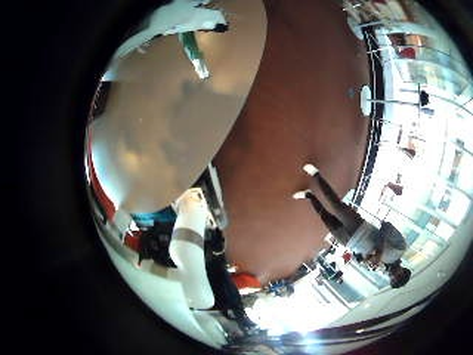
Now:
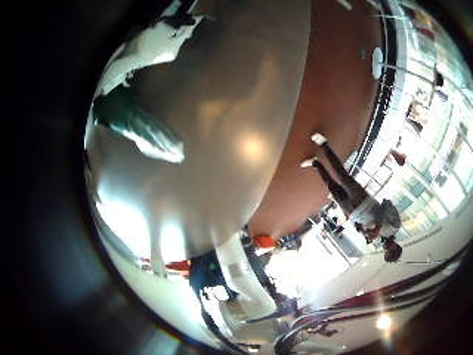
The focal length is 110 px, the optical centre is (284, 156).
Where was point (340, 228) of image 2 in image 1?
[339, 273]
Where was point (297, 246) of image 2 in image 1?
[288, 293]
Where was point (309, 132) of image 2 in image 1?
[301, 163]
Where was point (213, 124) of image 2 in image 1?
[219, 70]
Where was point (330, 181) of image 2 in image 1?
[323, 212]
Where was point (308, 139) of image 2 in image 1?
[300, 171]
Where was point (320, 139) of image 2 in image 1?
[312, 170]
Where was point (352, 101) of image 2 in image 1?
[343, 136]
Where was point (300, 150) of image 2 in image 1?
[292, 181]
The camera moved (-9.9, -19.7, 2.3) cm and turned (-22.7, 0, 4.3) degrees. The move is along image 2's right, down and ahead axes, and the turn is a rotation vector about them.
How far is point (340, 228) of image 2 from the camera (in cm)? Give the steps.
In image 1: (339, 273)
Lens distortion: too large to triangulate
Depth ~ 362.1 cm
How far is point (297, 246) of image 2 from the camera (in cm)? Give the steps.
In image 1: (288, 293)
Lens distortion: too large to triangulate
Depth ~ 428.8 cm
